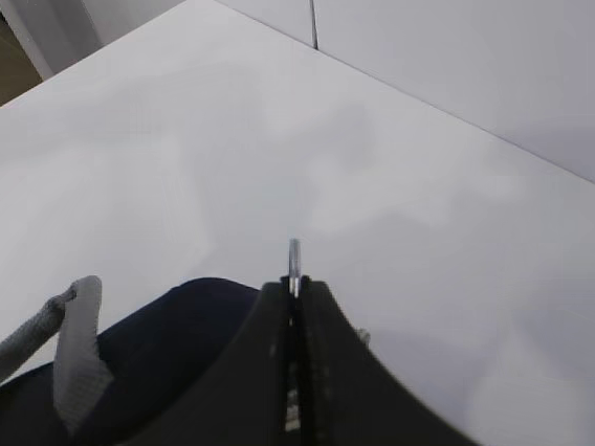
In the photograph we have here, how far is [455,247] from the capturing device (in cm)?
39.2

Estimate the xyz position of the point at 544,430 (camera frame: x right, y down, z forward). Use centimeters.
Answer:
(14.7, 12.4, 31.3)

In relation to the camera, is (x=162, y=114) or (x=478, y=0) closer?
(x=478, y=0)

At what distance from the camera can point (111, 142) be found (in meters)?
0.514

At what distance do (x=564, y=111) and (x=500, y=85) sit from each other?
0.053 m

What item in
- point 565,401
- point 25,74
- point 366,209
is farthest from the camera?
point 25,74

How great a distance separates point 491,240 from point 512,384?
10.8 cm

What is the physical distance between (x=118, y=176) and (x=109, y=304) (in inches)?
5.32

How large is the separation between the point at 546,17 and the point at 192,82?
35.1 centimetres

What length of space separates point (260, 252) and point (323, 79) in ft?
0.702

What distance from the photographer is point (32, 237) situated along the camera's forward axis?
453mm

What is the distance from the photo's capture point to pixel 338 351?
87 mm

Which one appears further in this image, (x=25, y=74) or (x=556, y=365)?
(x=25, y=74)

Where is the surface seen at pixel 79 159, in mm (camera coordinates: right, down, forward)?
(-214, -62, 505)

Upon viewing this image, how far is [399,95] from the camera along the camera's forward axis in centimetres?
49.7

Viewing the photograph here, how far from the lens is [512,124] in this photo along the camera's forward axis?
0.428m

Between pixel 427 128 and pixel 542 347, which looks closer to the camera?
pixel 542 347

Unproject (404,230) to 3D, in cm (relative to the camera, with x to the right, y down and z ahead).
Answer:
(8.5, 0.6, 40.8)

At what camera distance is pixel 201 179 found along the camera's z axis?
0.471m

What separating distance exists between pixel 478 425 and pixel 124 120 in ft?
1.401

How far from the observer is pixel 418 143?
1.503 feet

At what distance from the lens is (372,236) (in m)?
0.409

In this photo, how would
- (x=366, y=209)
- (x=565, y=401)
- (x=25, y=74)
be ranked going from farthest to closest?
1. (x=25, y=74)
2. (x=366, y=209)
3. (x=565, y=401)
